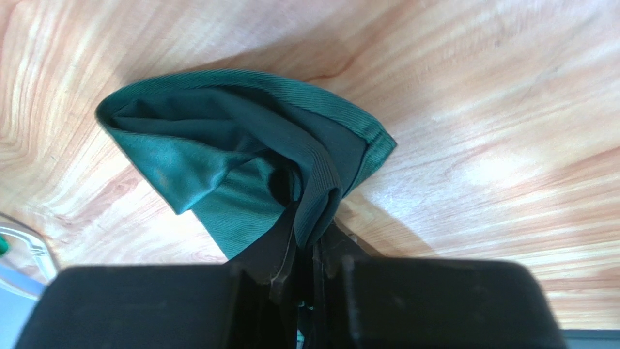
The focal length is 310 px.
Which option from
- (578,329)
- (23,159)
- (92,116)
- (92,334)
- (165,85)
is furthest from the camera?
(23,159)

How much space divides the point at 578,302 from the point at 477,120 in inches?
6.27

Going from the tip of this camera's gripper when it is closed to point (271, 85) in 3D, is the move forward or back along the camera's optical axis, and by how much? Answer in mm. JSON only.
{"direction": "back", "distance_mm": 25}

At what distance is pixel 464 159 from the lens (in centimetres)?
13.5

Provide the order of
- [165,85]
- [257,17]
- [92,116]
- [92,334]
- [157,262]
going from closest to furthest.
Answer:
1. [92,334]
2. [257,17]
3. [165,85]
4. [92,116]
5. [157,262]

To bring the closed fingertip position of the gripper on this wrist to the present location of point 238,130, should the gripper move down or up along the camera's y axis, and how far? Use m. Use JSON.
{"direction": "up", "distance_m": 0.037}

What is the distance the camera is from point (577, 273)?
0.561ft

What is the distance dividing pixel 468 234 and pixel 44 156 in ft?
0.955

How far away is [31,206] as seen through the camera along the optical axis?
31.0 centimetres

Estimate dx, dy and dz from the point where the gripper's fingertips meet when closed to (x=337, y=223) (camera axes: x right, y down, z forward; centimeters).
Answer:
(2.0, 1.4, 4.5)

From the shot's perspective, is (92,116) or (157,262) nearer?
(92,116)

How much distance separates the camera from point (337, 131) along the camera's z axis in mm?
123

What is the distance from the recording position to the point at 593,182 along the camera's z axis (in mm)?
127

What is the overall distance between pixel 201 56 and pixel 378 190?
4.14 inches

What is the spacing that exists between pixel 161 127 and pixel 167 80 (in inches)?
0.91

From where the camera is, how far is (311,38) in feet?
0.372

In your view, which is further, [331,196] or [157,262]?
[157,262]

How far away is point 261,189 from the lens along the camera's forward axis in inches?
6.62

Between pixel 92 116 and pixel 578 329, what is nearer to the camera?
pixel 92 116

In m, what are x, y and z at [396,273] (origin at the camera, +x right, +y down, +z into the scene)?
(0.010, 0.011, 0.033)

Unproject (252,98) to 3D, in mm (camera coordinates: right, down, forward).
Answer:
(-22, -32, 131)

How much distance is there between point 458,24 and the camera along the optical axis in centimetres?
9.8

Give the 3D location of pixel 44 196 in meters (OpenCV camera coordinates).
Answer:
(-0.240, 0.022, 0.284)

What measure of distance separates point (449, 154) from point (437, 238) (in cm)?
6.6

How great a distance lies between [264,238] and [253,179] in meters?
0.069

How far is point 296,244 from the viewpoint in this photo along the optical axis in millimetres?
98

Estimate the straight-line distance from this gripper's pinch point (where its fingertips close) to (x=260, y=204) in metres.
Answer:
0.036
